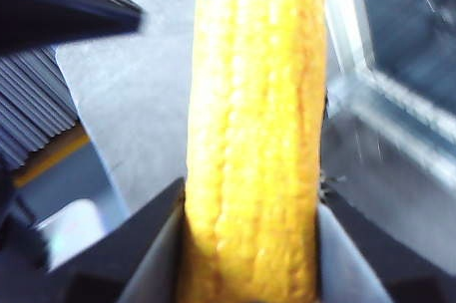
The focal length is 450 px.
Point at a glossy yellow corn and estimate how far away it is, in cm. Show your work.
Pixel: (256, 115)
Endpoints: (188, 110), (323, 120)
Apparent span = sqrt((323 - 188)**2 + (120 - 110)**2) = 135 px
Physical span ~ 3.2 cm
Depth = focal length * physical span / apparent span = 450 * 3.2 / 135 = 10.7 cm
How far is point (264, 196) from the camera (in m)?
0.099
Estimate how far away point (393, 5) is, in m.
0.396
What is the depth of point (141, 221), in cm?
10.0
